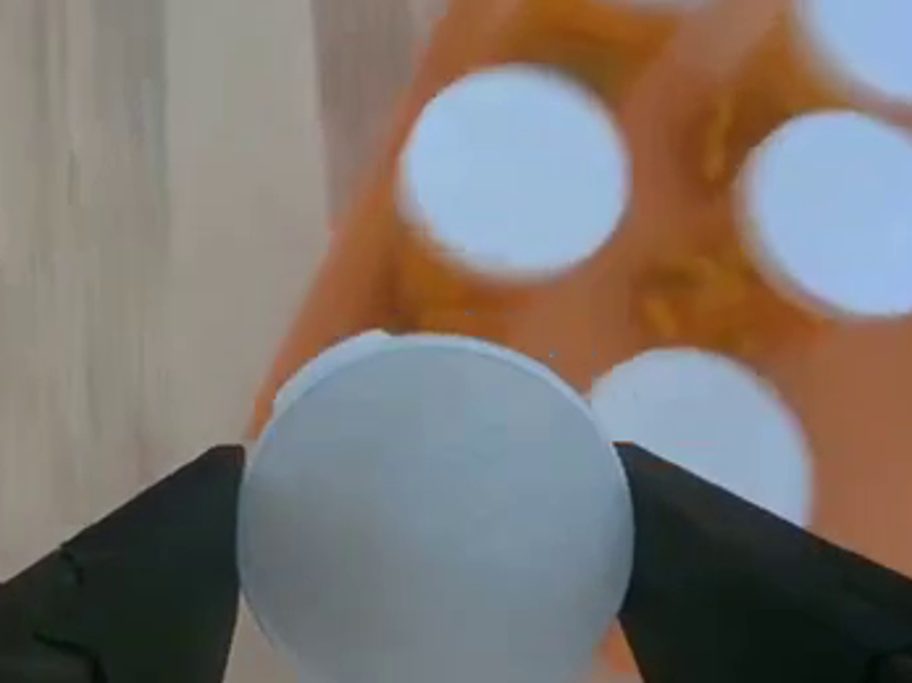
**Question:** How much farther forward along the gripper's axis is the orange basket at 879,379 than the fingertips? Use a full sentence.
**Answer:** The forward distance from the fingertips along the gripper's axis to the orange basket at 879,379 is 0.123 m.

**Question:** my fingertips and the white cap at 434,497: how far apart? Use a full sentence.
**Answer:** From the fingertips, the distance to the white cap at 434,497 comes to 0.016 m.

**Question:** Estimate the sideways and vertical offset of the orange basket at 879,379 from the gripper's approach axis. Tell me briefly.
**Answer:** You'd move 0.141 m to the right and 0.042 m down.

